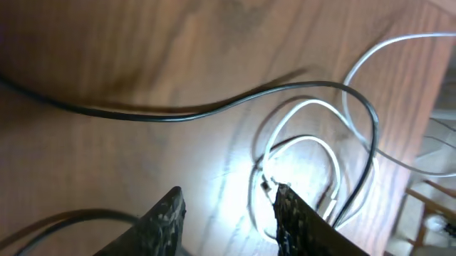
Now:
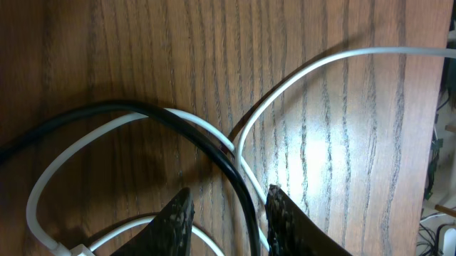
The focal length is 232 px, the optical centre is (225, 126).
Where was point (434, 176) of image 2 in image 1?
hidden
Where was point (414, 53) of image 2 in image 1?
[427, 85]
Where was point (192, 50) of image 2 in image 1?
[347, 49]
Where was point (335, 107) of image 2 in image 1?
[392, 99]
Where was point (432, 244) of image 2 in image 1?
out of view
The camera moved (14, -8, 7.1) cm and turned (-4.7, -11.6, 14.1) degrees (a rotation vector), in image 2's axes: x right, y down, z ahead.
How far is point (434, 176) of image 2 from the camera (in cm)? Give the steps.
Match in image 1: hidden, so can't triangulate
Estimated depth ≈ 106.9 cm
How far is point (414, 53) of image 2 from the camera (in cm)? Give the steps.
Match in image 1: (427, 85)
Lens distortion: small
Without the rotation = (427, 85) rotated by (4.7, 11.6, -14.1) degrees = (512, -16)
Shift in x = 512 − 414 = 98 px
Pixels from centre = 512 − 225 = 287 px
Depth = (focal length × move right − pixels from centre × move ahead) / shift = (232 × 14 − 287 × 7.1) / 98 = (3248 − 2037.7) / 98 = 1210.3 / 98 = 12.3 cm
